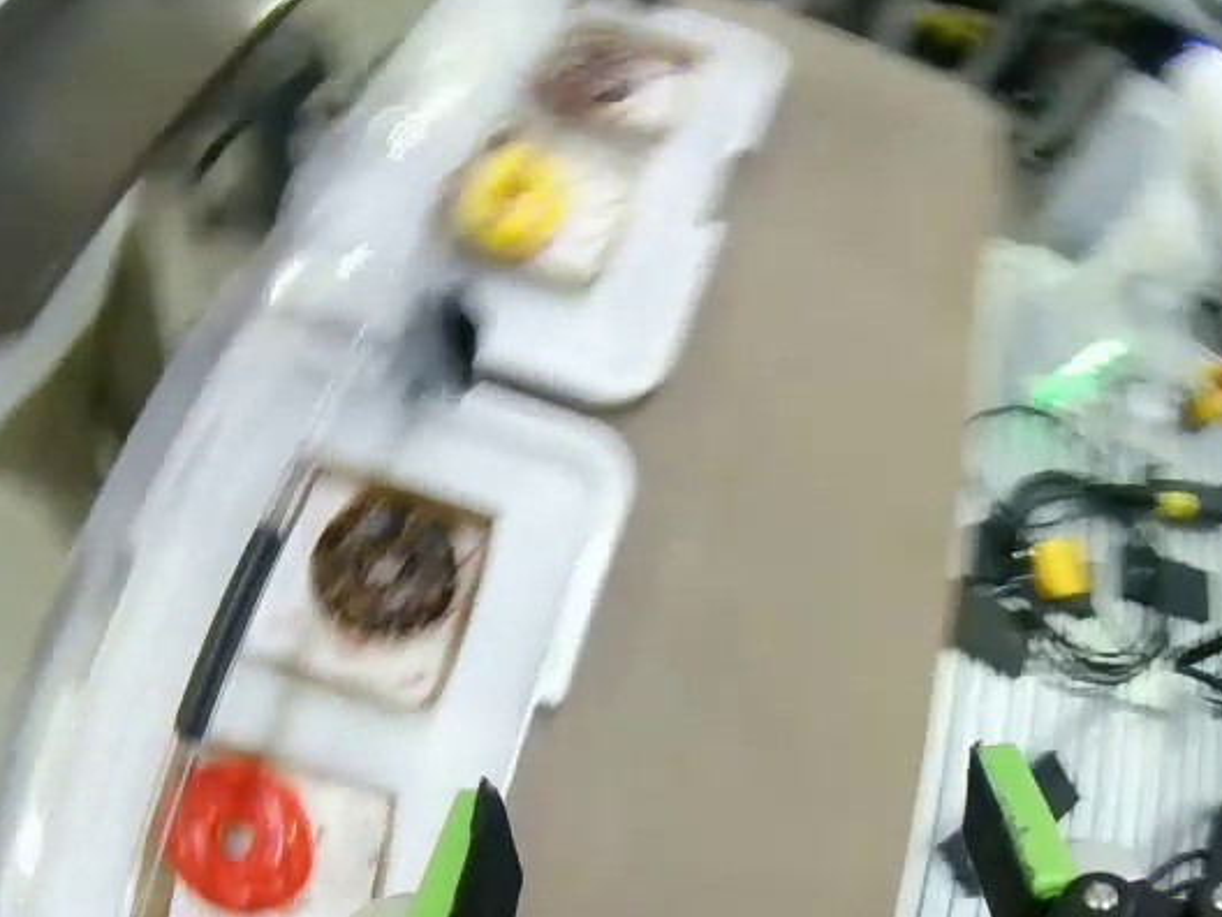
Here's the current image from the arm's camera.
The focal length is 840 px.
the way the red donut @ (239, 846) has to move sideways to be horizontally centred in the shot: right.
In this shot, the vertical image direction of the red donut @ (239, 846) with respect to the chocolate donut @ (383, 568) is down.
